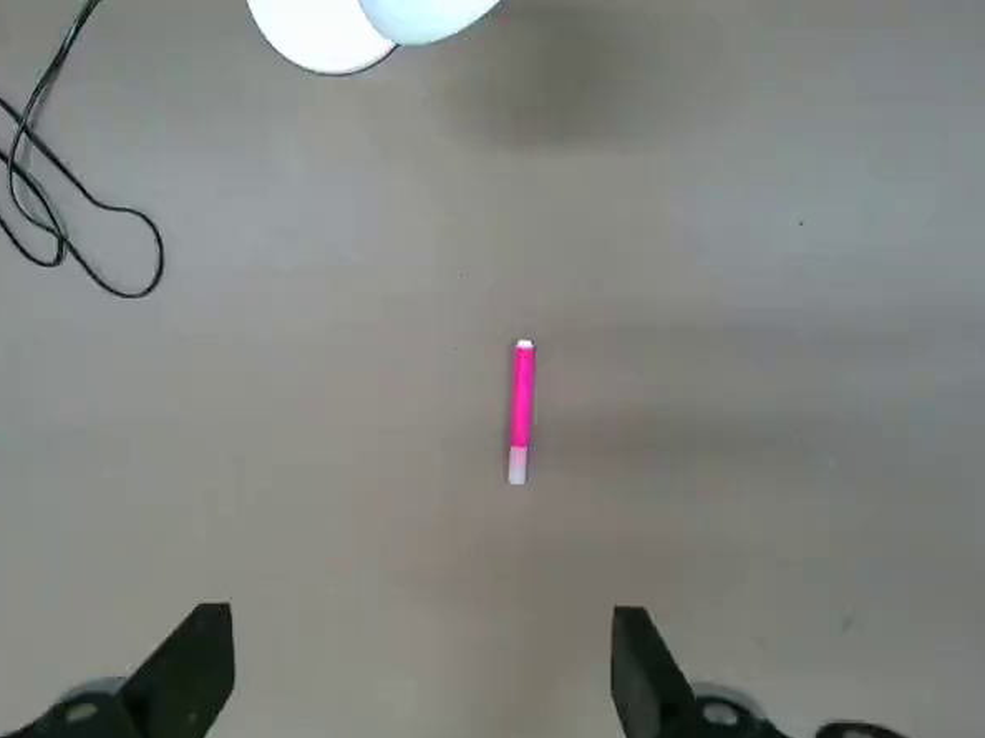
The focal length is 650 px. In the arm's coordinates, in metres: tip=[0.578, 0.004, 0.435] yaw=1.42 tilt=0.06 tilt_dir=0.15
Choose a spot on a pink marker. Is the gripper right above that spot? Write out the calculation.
Pink marker: at (523, 413)
Going straight down, the gripper lands at: (451, 377)
Offset right in the image ≈ 0.064 m
Offset up in the image ≈ -0.033 m
Image right, in the arm's axes = (cos(yaw), sin(yaw)) = (cos(1.42), sin(1.42)) = (0.150, 0.989)
Image up, in the arm's axes = (-sin(yaw), cos(yaw)) = (-0.989, 0.150)
Move = offset right * image right + offset up * image up = 0.064 * (0.150, 0.989) + (-0.033) * (-0.989, 0.150) = (0.042, 0.058) m
New position = tip + move = (0.578, 0.004) + (0.042, 0.058) = (0.620, 0.062) m
Distance to move = sqrt(0.042^2 + 0.058^2) = 0.072 m
Lined up (within 0.02 m)? 0.072 >= 0.02, so no
